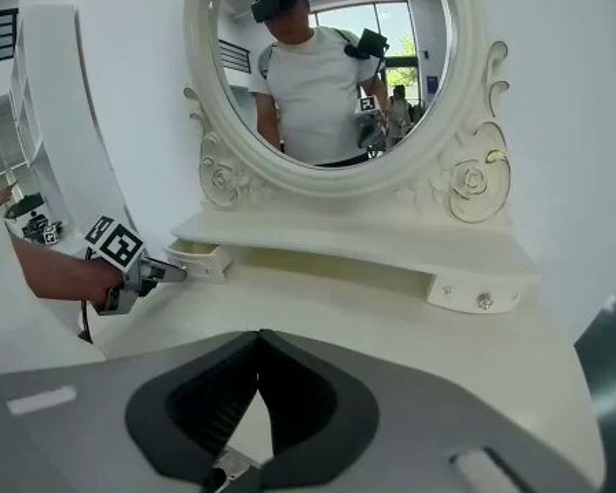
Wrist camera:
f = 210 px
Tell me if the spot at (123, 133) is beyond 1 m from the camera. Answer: no
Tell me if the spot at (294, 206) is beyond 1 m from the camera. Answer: no
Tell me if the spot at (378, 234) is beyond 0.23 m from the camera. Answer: yes
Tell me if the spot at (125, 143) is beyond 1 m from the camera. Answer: no
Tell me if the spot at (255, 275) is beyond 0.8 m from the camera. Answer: no
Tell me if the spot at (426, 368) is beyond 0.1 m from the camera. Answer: yes
